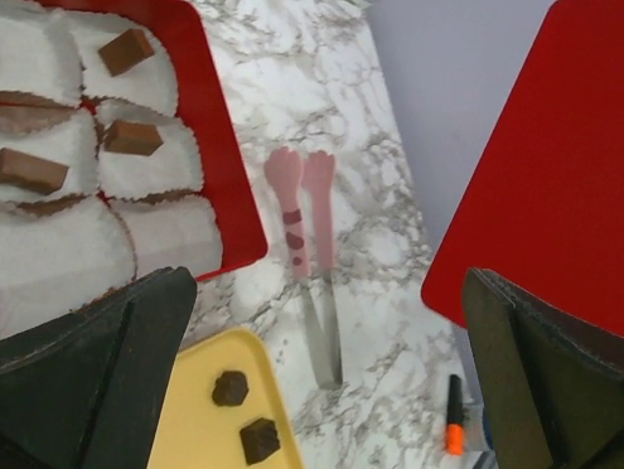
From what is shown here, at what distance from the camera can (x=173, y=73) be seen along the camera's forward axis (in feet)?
1.28

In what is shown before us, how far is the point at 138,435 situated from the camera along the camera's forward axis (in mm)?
118

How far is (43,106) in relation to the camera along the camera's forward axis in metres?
0.30

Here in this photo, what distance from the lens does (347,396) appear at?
503 millimetres

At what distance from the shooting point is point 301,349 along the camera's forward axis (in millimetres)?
467

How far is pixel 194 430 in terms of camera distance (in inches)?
13.93

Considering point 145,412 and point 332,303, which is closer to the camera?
point 145,412

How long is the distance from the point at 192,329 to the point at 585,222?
0.28 m

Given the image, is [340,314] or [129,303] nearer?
[129,303]

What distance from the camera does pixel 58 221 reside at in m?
0.30

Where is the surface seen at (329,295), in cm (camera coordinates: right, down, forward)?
(1.9, 6.4, 52.2)

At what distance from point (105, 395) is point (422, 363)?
59.3 centimetres

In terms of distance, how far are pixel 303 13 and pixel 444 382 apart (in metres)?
0.53

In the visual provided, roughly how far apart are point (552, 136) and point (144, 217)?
0.27m

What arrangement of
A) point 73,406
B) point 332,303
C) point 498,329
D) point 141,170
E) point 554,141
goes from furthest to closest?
point 332,303
point 141,170
point 554,141
point 498,329
point 73,406

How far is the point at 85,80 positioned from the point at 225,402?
0.25 meters

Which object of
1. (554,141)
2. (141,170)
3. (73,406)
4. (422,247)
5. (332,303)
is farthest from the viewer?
(422,247)

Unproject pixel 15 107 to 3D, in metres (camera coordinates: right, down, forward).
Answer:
(-0.170, -0.073, 0.291)

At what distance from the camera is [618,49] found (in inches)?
11.13

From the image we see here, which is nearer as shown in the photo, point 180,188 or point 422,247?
point 180,188

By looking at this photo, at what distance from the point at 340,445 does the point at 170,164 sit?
305 millimetres

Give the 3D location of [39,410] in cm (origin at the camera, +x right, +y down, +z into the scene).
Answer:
(-4.3, 2.8, 8.1)

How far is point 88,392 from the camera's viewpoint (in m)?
0.10
